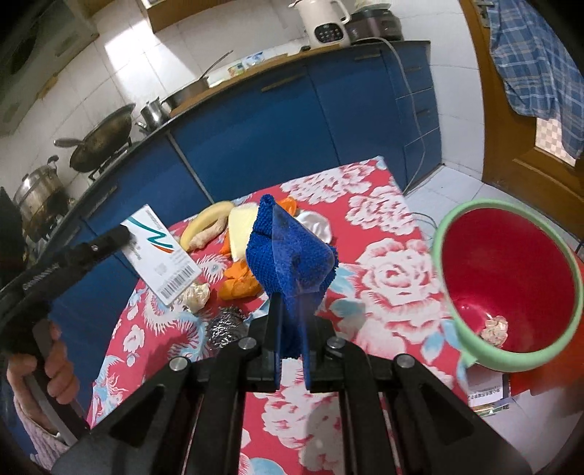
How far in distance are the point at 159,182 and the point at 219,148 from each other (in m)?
0.206

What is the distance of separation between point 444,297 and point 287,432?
0.192m

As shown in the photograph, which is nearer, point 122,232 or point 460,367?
point 460,367

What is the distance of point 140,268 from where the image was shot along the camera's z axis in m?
0.176

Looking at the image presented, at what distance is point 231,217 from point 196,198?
38.6 centimetres

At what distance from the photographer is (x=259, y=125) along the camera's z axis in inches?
23.93

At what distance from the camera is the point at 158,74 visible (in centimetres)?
70.1

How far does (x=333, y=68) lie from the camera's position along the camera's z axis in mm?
587

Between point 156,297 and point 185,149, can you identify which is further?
point 185,149

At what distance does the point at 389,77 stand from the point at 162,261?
1011 mm

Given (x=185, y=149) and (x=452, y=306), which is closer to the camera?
(x=452, y=306)

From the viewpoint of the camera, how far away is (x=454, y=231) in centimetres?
25.6

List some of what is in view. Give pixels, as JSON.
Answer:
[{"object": "crumpled blue scrubbing cloth", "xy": [288, 249]}, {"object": "small scrap", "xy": [494, 327]}]

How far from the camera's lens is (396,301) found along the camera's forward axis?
0.651ft

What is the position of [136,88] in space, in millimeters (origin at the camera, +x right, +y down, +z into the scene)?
(-732, -726, 686)

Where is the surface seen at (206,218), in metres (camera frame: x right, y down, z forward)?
(-0.172, -0.048, 0.436)

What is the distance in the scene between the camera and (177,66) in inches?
28.42

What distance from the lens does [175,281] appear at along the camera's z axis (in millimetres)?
191
